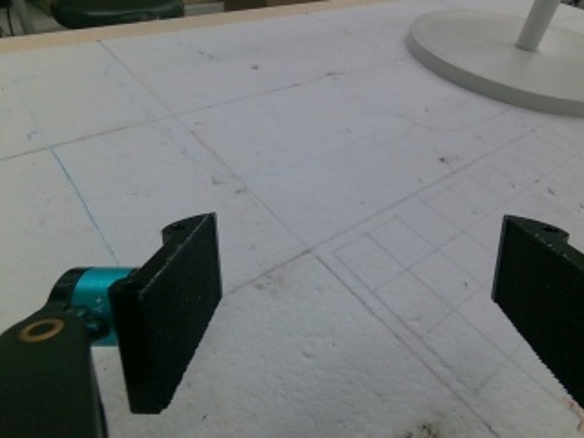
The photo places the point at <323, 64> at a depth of 30.4 cm.
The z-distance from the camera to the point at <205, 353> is 12.6 cm.
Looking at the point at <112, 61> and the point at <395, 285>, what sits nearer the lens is the point at <395, 285>.
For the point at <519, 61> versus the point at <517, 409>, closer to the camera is the point at <517, 409>.
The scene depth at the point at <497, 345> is 13.3 cm.
